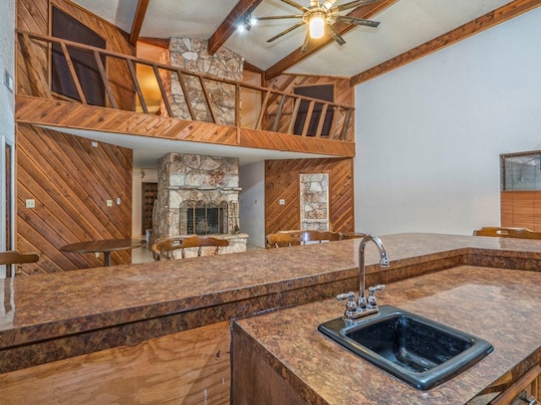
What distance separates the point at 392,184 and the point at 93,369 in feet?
17.8

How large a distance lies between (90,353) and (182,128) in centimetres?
362

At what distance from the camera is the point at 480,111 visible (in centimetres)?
422

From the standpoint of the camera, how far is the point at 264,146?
4.80 m

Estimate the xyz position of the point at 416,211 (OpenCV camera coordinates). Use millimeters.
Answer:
(2579, 156, 5004)

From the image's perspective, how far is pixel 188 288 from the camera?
3.35 ft

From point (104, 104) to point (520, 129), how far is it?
6.16 m

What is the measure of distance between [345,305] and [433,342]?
0.32 meters

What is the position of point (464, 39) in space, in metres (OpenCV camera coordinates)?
(3.03, -2.55, 4.39)

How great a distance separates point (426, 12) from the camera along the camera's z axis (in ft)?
13.7

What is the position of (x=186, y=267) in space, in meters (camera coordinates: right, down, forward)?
(-0.39, 0.30, 1.32)

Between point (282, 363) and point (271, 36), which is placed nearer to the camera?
point (282, 363)

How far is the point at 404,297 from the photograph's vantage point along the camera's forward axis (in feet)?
4.21

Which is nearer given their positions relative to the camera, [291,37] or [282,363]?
[282,363]

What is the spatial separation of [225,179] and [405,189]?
3425mm

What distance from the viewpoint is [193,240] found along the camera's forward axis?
6.98ft

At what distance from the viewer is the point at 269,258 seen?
4.95 ft

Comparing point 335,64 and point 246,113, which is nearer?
point 335,64

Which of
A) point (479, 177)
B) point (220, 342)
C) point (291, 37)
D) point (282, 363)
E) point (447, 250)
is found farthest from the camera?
point (291, 37)

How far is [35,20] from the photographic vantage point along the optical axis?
12.0 feet

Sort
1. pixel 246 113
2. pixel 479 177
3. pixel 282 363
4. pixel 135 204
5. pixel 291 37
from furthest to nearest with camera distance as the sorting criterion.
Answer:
pixel 135 204
pixel 246 113
pixel 291 37
pixel 479 177
pixel 282 363

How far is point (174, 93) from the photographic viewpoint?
5.20 m

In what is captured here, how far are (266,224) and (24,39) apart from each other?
516 cm
